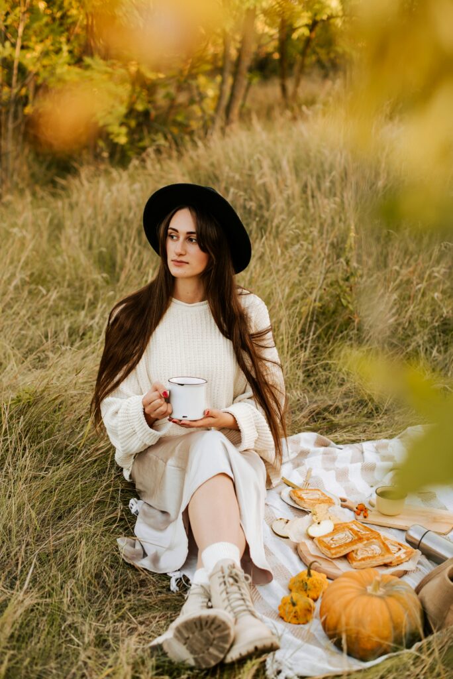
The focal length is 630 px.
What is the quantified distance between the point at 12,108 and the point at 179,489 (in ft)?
17.7

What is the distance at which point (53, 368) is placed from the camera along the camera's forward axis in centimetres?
347

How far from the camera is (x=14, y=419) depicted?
2.96 meters

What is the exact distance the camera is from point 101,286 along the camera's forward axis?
480 cm

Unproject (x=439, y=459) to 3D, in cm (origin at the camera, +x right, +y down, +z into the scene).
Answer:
(17, 10, 52)

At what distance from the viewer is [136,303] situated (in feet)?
9.41

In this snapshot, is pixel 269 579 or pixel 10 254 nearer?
pixel 269 579

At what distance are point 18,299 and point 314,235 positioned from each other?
211 cm

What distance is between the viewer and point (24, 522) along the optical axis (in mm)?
2576

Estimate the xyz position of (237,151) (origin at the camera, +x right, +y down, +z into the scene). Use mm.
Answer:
(100, -1713, 5766)

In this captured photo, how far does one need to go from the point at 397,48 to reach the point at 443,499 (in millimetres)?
2906

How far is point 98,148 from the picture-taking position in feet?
25.0

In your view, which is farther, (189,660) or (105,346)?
(105,346)

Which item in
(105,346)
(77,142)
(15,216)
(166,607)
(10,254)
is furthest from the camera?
(77,142)

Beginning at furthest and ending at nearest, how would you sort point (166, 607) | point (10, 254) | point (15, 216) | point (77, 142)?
point (77, 142), point (15, 216), point (10, 254), point (166, 607)

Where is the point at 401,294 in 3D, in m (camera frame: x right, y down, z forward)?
(1.16, -0.30, 4.20)

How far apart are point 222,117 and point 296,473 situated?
5.66 metres

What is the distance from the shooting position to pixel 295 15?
2.31 ft

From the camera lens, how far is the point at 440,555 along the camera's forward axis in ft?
8.41

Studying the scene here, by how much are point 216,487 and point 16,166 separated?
18.8ft

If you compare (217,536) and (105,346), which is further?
(105,346)

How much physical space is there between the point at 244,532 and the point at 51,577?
2.44 feet

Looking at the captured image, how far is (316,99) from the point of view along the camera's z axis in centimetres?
806
